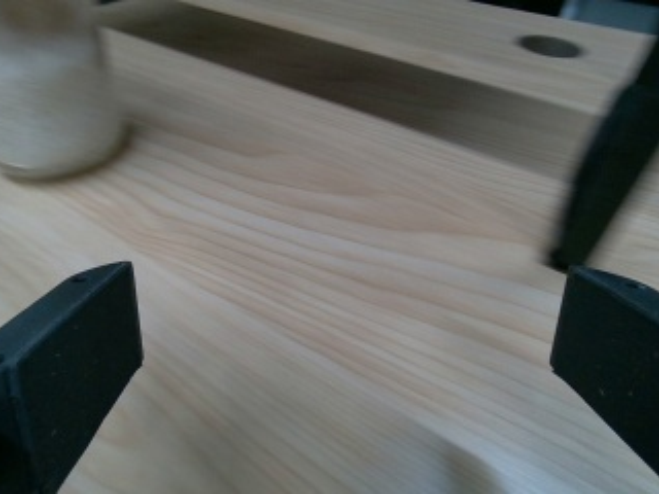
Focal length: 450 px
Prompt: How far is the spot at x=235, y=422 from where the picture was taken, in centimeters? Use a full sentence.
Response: The z-distance from the camera to the spot at x=235, y=422 is 8.1 centimetres.

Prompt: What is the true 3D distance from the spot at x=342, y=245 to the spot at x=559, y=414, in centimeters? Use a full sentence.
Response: A straight line from the spot at x=342, y=245 to the spot at x=559, y=414 would be 5.9 centimetres long.

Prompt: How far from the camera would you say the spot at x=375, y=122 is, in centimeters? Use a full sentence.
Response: The spot at x=375, y=122 appears at a camera distance of 16.6 centimetres.

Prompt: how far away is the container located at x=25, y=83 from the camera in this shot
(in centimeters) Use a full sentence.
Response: The container located at x=25, y=83 has a depth from the camera of 11.4 centimetres.

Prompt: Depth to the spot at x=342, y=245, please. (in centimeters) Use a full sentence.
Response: The distance between the lens and the spot at x=342, y=245 is 11.7 centimetres.

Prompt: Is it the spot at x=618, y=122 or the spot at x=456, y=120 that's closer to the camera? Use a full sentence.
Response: The spot at x=618, y=122 and the spot at x=456, y=120 differ in depth, and the closer of them is the spot at x=618, y=122.

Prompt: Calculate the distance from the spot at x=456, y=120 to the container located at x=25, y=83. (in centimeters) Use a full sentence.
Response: The Euclidean distance from the spot at x=456, y=120 to the container located at x=25, y=83 measures 14.0 centimetres.

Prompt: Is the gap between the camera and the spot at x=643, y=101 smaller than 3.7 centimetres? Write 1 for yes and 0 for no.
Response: 0

